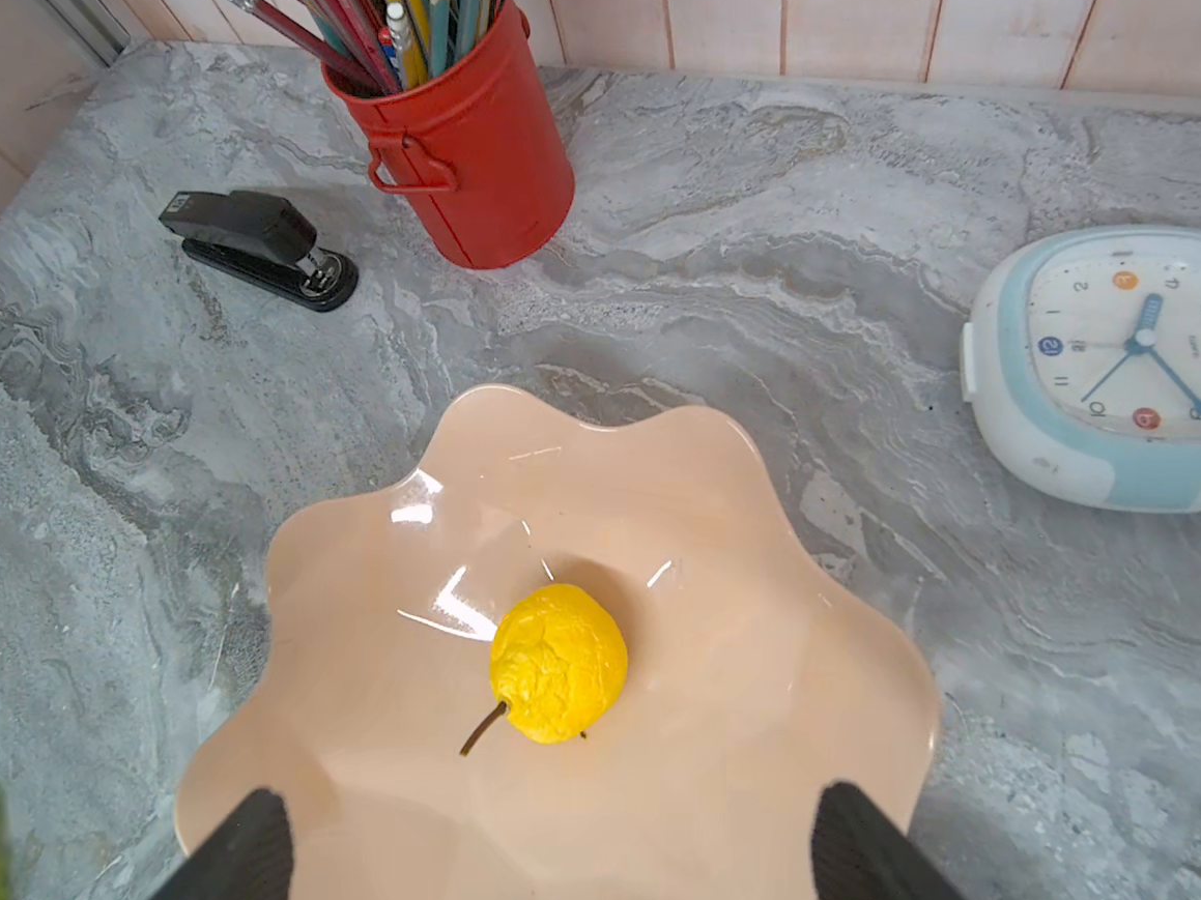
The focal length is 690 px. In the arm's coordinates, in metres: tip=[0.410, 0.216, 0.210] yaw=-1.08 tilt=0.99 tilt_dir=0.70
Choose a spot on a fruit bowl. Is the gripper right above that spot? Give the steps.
Fruit bowl: pixel (563, 899)
Where the gripper would land: (697, 819)
Offset right in the picture ≈ -0.052 m
Offset up in the picture ≈ -0.023 m
Picture right, in the arm's axes = (cos(yaw), sin(yaw)) = (cos(-1.08), sin(-1.08)) = (0.471, -0.882)
Picture up, in the arm's axes = (-sin(yaw), cos(yaw)) = (0.882, 0.471)
Move = offset right × picture right + offset up × picture up = -0.052 × (0.471, -0.882) + (-0.023) × (0.882, 0.471) = (-0.045, 0.035) m
New position = tip + move = (0.410, 0.216) + (-0.045, 0.035) = (0.365, 0.251) m
Distance to move = √((-0.045)² + 0.035²) = 0.057 m
Lined up (within 0.02 m)? 0.057 ≥ 0.02, so no
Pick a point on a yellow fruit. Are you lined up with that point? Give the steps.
Yellow fruit: pixel (555, 649)
Where the gripper would land: (697, 819)
Offset right in the picture ≈ -0.040 m
Offset up in the picture ≈ 0.050 m
Picture right, in the arm's axes = (cos(yaw), sin(yaw)) = (cos(-1.08), sin(-1.08)) = (0.471, -0.882)
Picture up, in the arm's axes = (-sin(yaw), cos(yaw)) = (0.882, 0.471)
Move = offset right × picture right + offset up × picture up = -0.040 × (0.471, -0.882) + 0.050 × (0.882, 0.471) = (0.025, 0.059) m
New position = tip + move = (0.410, 0.216) + (0.025, 0.059) = (0.435, 0.275) m
Distance to move = √(0.025² + 0.059²) = 0.064 m
Lined up (within 0.02 m)? 0.064 ≥ 0.02, so no
